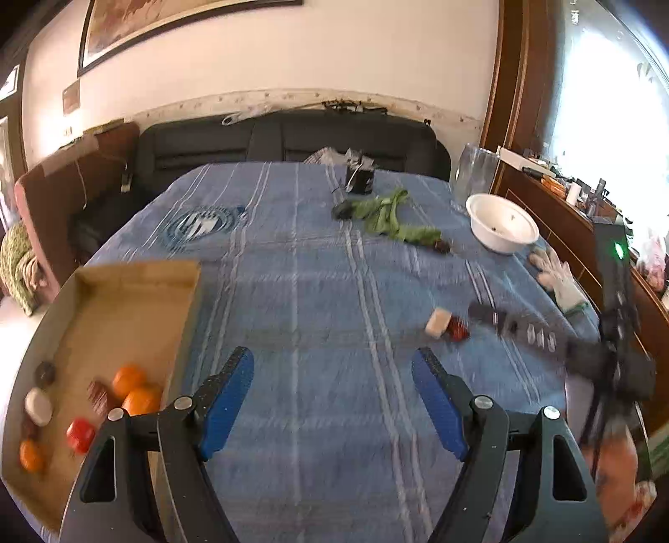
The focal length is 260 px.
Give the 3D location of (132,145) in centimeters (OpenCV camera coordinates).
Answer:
(-130.1, -87.7, 110.6)

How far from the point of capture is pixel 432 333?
0.769 feet

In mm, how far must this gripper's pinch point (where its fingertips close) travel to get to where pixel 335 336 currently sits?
109

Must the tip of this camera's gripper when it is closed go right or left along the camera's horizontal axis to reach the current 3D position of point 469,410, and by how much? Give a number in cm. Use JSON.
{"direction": "right", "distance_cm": 4.4}

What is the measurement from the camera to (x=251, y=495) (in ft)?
0.400

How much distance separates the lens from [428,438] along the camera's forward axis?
0.164 metres

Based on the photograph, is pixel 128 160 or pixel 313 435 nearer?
pixel 313 435

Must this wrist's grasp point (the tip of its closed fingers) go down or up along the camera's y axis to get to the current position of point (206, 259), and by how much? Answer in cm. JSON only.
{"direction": "up", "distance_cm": 6.3}

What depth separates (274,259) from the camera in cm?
30.8

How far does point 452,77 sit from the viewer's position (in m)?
1.063

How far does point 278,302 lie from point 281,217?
0.592ft

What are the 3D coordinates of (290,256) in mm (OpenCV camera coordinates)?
(-53, -30, 314)

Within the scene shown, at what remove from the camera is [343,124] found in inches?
45.01

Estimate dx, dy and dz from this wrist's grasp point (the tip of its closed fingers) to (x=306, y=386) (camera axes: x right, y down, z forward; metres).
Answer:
(-0.022, 0.051, 0.065)

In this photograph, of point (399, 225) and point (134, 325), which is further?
point (399, 225)

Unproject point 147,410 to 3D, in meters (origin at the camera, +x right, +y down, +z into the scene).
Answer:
(-0.131, 0.091, 0.129)

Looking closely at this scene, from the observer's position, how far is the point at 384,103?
1.216 metres

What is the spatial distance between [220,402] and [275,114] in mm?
1419

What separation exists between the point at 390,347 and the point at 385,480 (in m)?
0.123

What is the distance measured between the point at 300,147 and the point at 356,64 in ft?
2.099

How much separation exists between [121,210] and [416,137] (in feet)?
5.401

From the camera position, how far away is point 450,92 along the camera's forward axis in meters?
1.131

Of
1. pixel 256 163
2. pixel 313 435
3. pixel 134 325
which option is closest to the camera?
pixel 313 435

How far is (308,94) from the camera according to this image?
1191 mm

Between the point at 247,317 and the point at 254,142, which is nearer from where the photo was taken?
the point at 247,317

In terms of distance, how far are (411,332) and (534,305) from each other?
21.1cm

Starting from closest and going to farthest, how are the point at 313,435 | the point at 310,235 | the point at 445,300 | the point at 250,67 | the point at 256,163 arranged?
1. the point at 313,435
2. the point at 445,300
3. the point at 310,235
4. the point at 256,163
5. the point at 250,67
